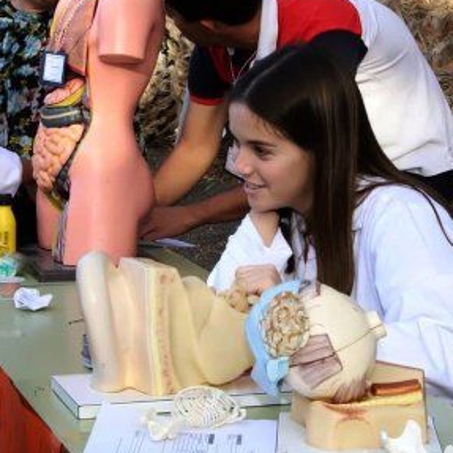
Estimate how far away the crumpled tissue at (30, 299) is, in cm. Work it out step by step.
Endpoints: (12, 297), (52, 301)
Actual size ≈ 9.7 cm
Size in pixels = √((52 - 12)² + (301 - 297)²) = 40 px
Focal length ≈ 1310 px
Depth = focal length × actual size / size in pixels = 1310 × 9.7 / 40 = 317.7 cm
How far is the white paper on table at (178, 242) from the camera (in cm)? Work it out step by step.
Endpoints: (154, 242), (195, 245)
Actual size ≈ 12.8 cm
Size in pixels = √((195 - 154)² + (245 - 242)²) = 41 px
Depth = focal length × actual size / size in pixels = 1310 × 12.8 / 41 = 409.0 cm
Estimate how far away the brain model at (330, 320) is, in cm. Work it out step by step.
Endpoints: (244, 331), (385, 331)
Actual size ≈ 21.2 cm
Size in pixels = 385 - 244 = 141 px
Depth = focal length × actual size / size in pixels = 1310 × 21.2 / 141 = 197.0 cm
